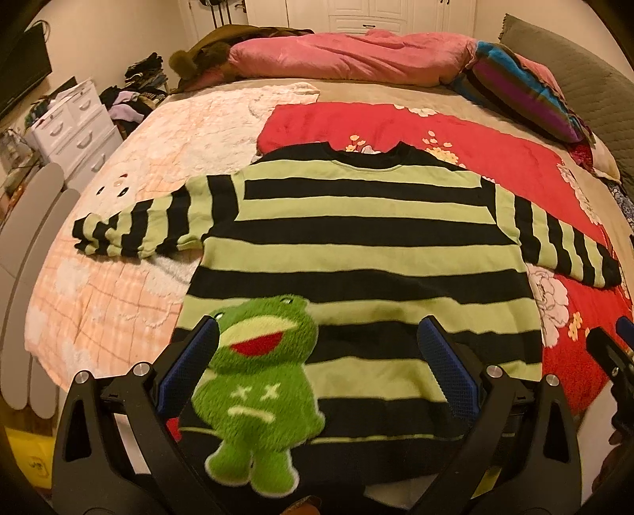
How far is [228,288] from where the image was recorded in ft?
0.839

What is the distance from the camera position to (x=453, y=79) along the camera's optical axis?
642mm

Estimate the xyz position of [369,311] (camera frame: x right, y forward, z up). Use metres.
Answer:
(0.050, 0.226, -0.056)

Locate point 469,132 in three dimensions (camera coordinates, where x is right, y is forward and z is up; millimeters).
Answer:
(368, 453, 291)

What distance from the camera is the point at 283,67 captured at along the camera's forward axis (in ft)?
2.274

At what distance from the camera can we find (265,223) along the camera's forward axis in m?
0.314

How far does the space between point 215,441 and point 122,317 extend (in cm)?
22.8

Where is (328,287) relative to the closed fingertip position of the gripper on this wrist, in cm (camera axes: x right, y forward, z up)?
(1.2, 12.3, -0.2)

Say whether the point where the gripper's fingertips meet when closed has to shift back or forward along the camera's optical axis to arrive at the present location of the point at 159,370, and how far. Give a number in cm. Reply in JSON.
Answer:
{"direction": "back", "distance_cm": 6.4}

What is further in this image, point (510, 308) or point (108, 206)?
point (108, 206)

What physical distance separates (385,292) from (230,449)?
211mm

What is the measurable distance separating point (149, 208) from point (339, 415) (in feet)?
1.400

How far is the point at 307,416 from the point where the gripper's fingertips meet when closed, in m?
0.101

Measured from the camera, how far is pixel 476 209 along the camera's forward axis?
0.315 metres

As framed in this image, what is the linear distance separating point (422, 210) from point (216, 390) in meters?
0.330

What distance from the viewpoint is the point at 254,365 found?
0.201 metres

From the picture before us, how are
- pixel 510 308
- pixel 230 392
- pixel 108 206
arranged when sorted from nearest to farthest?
pixel 230 392
pixel 510 308
pixel 108 206

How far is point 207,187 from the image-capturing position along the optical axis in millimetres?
360

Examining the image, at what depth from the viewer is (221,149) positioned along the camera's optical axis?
455 mm

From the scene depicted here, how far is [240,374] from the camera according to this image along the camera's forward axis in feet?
0.656

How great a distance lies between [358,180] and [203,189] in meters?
0.249

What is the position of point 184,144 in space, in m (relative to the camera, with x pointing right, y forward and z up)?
(-0.323, 0.491, 0.266)

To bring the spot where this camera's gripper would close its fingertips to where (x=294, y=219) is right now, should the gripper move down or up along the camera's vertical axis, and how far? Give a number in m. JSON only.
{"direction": "up", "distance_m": 0.078}

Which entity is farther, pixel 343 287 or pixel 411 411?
pixel 343 287

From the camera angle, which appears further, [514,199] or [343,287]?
[514,199]

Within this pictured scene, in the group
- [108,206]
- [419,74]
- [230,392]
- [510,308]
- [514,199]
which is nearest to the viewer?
[230,392]

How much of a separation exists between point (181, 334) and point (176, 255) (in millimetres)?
138
